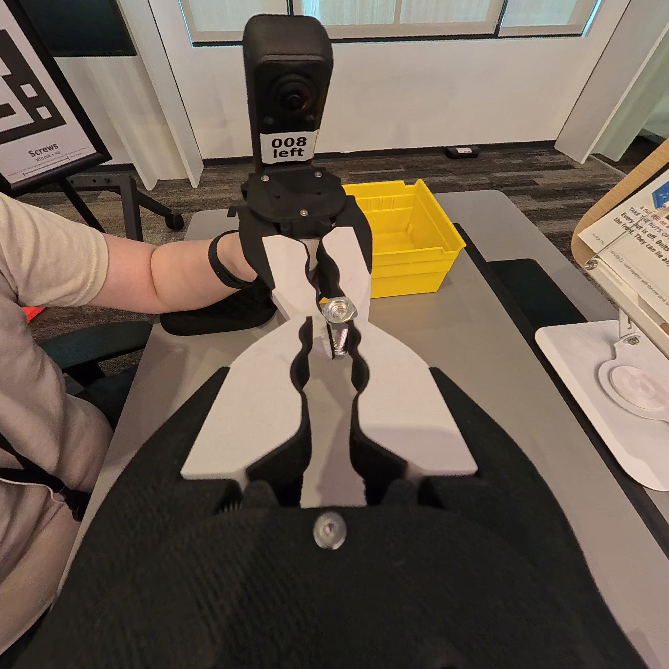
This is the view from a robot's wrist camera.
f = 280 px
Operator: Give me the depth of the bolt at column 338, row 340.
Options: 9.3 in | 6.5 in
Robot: 6.5 in
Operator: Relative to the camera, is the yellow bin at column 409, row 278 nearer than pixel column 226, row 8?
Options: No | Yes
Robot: Yes
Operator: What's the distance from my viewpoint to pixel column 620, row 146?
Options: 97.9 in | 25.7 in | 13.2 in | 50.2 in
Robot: 97.9 in
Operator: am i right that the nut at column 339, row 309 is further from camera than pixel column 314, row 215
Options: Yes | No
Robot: No
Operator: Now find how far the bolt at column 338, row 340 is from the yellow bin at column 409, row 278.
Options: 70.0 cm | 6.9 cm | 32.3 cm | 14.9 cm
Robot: 32.3 cm
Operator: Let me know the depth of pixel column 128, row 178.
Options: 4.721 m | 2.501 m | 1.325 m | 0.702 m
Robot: 1.325 m
